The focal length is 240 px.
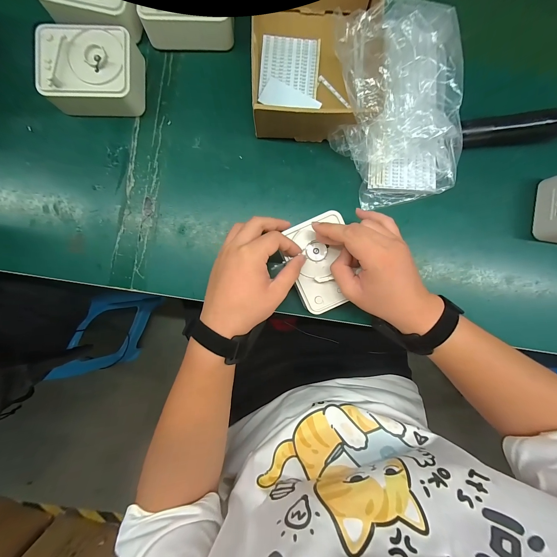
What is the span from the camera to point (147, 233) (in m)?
0.370

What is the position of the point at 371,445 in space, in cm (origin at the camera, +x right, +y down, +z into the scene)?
(12.0, 21.5, 30.7)

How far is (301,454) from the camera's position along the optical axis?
0.320 m

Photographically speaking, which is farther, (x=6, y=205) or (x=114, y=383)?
(x=114, y=383)

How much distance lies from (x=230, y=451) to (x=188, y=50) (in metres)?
0.641

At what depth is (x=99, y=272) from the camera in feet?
1.208

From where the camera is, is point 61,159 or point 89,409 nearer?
point 61,159

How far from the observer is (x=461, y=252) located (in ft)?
1.245

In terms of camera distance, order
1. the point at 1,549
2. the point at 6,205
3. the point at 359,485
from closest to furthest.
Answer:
1. the point at 359,485
2. the point at 6,205
3. the point at 1,549

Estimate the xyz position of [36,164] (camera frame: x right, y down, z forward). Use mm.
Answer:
(-376, -178, 370)

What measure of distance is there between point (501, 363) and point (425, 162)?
0.292 meters

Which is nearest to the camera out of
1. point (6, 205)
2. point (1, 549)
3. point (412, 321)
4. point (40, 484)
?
point (412, 321)

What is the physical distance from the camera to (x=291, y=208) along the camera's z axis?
0.377m

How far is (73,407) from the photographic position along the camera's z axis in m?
1.138

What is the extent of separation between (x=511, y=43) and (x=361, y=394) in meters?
0.767

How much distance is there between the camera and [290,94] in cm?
36.7

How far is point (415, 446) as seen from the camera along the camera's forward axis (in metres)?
0.293

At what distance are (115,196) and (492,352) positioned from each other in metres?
0.562

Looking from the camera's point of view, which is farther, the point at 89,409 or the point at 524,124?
the point at 89,409

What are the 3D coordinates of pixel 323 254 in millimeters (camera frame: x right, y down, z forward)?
(63, -34, 334)

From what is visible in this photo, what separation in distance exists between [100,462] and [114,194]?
1515mm

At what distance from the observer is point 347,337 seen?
0.487 metres

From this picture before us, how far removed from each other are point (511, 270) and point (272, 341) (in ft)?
1.355
